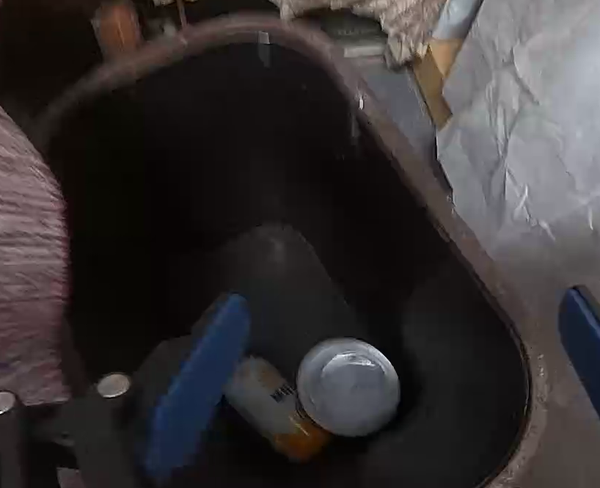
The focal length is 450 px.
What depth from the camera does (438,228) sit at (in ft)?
0.691

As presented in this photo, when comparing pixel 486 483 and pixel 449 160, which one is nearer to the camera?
pixel 486 483

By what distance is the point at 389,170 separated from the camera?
0.228m

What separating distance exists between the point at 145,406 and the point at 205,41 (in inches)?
8.79

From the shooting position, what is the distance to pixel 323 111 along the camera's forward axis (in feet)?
0.882

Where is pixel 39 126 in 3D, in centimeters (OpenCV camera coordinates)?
(-15.7, -5.9, 22.7)

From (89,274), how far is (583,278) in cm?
46.5

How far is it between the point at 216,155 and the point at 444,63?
1.878 ft

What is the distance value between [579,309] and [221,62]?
9.46 inches

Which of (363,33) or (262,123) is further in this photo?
(363,33)

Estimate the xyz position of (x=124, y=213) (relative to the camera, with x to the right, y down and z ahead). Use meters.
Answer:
(-0.135, -0.018, 0.327)

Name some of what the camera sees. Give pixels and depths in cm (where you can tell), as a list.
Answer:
- can [350, 387]
- bin [378, 229]: 28.4 cm
- bottle [275, 405]

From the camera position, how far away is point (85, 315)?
239 mm

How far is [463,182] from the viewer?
60.0 cm

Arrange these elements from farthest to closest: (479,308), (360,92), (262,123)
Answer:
(262,123) > (360,92) > (479,308)

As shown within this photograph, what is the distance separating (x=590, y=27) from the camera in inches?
11.82

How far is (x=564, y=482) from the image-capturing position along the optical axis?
17.97 inches

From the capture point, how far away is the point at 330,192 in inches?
13.36
